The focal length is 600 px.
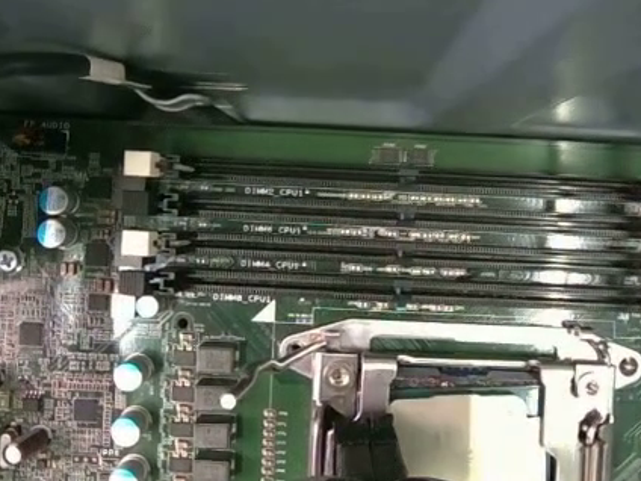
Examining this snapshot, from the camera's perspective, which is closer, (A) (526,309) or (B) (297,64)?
(B) (297,64)

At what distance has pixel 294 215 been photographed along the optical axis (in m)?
0.17

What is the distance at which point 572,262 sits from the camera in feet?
0.55

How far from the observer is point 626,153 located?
0.542ft

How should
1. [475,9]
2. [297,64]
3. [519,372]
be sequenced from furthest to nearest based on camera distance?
[519,372] → [297,64] → [475,9]

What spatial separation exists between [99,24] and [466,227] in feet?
0.35

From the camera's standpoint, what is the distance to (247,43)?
10.6 cm

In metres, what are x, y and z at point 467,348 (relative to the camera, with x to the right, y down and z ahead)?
(0.041, 0.030, 0.168)

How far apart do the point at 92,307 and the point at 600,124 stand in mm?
146

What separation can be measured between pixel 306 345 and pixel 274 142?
5.7 centimetres

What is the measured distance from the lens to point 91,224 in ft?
0.56

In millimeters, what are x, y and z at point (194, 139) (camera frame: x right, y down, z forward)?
(-35, -28, 168)

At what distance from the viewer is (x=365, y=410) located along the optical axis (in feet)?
0.54

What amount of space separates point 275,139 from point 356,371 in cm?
6.7

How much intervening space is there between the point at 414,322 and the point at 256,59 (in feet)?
0.29

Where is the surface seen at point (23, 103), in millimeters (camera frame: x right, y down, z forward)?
(-75, -34, 150)

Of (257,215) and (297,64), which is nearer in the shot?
(297,64)

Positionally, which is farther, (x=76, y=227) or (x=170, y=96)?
(x=76, y=227)

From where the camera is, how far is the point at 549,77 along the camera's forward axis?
0.362 ft

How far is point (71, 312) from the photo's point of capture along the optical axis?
17.1 cm

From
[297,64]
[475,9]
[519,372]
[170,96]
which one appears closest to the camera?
[475,9]

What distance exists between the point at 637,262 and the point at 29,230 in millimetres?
171

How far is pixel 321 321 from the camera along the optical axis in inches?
6.69
